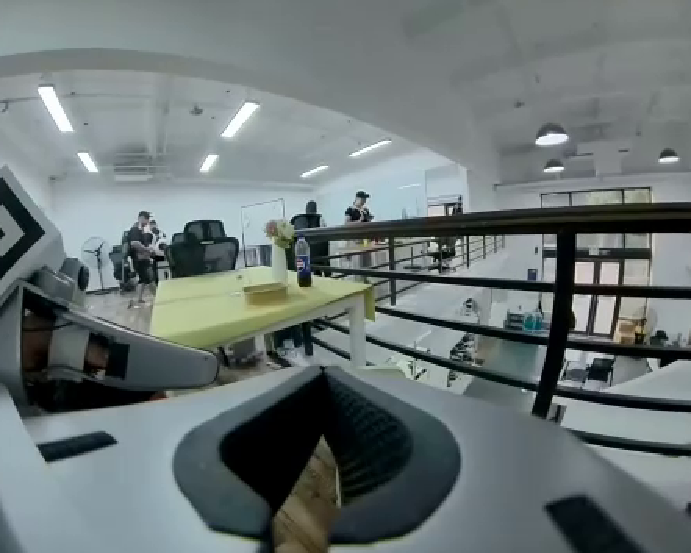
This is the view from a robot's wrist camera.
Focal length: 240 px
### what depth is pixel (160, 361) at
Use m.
approximately 0.110 m

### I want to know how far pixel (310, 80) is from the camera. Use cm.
approximately 152.8 cm

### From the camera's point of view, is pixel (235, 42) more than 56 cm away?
yes

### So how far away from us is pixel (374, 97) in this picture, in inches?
approximately 81.0 in

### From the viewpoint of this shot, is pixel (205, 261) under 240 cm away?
yes

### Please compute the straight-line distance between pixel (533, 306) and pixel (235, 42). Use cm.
approximately 777.6 cm

